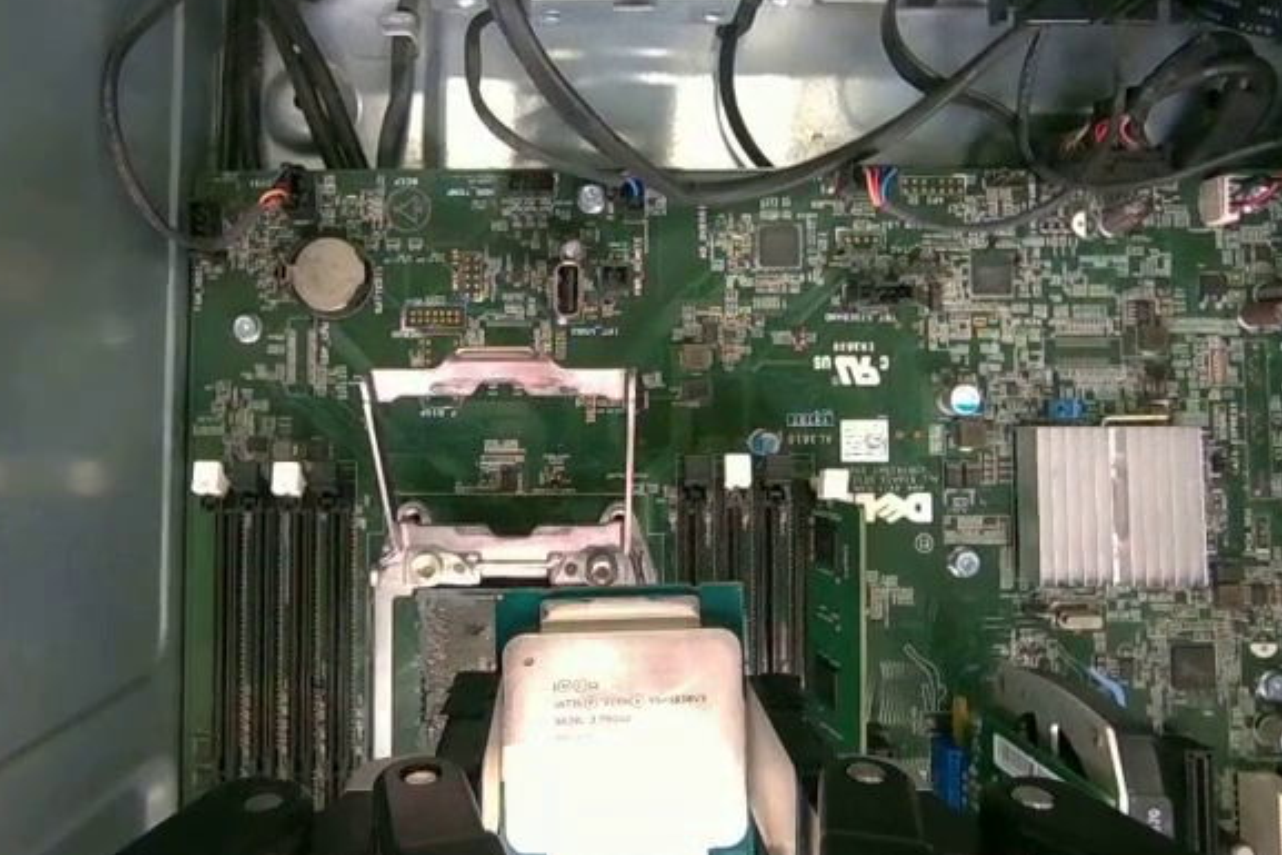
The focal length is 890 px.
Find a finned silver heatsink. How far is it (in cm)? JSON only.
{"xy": [1107, 494], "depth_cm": 22.6}
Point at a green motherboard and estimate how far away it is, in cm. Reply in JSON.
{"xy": [823, 349], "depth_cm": 24.0}
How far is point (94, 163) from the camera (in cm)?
19.9
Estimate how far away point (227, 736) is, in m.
0.234
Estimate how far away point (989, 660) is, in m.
0.234
